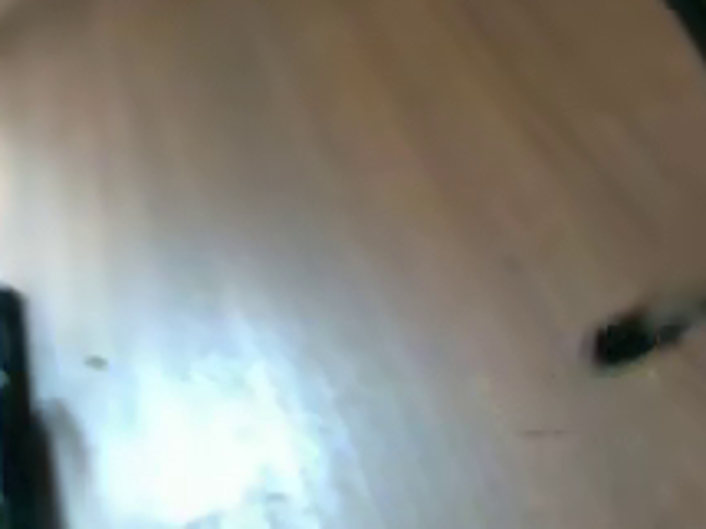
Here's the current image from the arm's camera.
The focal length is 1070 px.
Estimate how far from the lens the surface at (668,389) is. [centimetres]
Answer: 38.4 centimetres
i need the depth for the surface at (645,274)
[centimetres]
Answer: 41.4 centimetres
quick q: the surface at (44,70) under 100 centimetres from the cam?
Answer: yes
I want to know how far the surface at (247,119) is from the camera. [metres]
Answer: 0.626 metres
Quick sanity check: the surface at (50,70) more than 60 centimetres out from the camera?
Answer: yes
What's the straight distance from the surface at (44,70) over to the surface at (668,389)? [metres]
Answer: 0.598 metres
